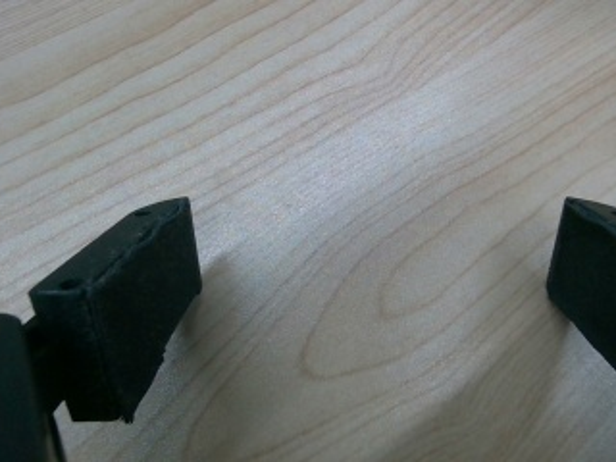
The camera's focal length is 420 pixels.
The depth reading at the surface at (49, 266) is 4.3in.
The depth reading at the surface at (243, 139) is 4.7in.
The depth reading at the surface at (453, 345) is 3.7in.
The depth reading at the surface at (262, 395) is 3.6in.
